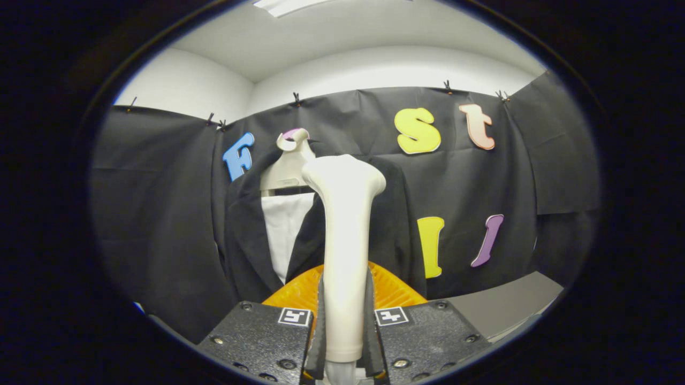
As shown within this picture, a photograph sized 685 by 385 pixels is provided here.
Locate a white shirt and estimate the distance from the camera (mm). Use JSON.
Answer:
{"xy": [283, 230], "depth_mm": 286}

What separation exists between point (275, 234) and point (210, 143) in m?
0.989

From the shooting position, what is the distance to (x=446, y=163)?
2.000 ft

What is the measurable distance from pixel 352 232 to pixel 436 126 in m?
0.732

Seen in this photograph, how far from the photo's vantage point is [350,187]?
0.138m

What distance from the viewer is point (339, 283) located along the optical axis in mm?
97

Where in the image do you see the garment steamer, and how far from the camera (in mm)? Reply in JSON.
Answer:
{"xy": [345, 224], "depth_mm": 122}

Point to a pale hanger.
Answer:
(287, 166)

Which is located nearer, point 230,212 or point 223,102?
point 230,212

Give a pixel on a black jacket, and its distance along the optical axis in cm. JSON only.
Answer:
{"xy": [246, 235], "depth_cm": 27.3}

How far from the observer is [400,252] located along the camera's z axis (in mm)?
257

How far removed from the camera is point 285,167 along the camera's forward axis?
32.0cm

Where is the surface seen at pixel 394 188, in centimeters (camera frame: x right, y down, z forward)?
(7.9, -1.2, 28.1)

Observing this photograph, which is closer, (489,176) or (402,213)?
(402,213)

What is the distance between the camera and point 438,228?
60.4 cm

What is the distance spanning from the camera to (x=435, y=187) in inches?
24.26

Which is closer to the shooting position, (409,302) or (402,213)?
(409,302)

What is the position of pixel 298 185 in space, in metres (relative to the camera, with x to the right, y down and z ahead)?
(-0.087, -0.019, 0.301)

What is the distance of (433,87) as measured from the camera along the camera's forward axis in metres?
0.623

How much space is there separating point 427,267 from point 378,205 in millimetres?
547

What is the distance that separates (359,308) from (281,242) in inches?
9.29
